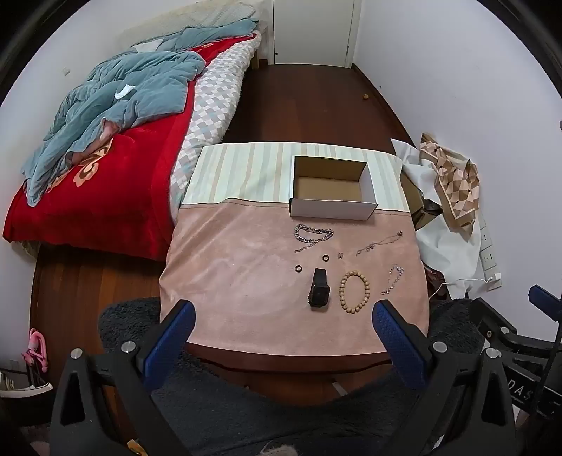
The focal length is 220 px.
Depth-wise, of the pink cloth at column 231, row 280 and the black smartwatch at column 319, row 293, the nearer is the black smartwatch.
The empty cardboard box at column 369, row 207 has a depth from the camera of 42 cm.
In terms of distance to the camera, between the surface at column 166, row 173 and the surface at column 267, row 126 the larger belongs to the surface at column 267, row 126.
As the crow flies, the bed at column 105, row 168 to the tiny earring at column 339, row 255 is 73 cm.
The distance from the pink cloth at column 231, row 280 to the black smartwatch at column 319, row 293 is 17 cm.
From the look of it, the tiny earring at column 339, row 255 is 43 cm from the camera.
The distance between the camera and the bed at column 105, row 168 comes out to 49 cm.
